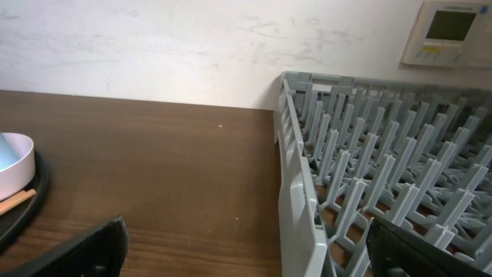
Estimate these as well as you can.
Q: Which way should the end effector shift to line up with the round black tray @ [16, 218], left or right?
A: That's left.
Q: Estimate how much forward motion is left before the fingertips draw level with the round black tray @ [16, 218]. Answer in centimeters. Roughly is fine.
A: Something like 15 centimeters.
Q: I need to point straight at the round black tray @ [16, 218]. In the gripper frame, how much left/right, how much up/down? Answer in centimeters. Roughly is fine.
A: It's 27 centimeters to the left and 14 centimeters down in the gripper's frame.
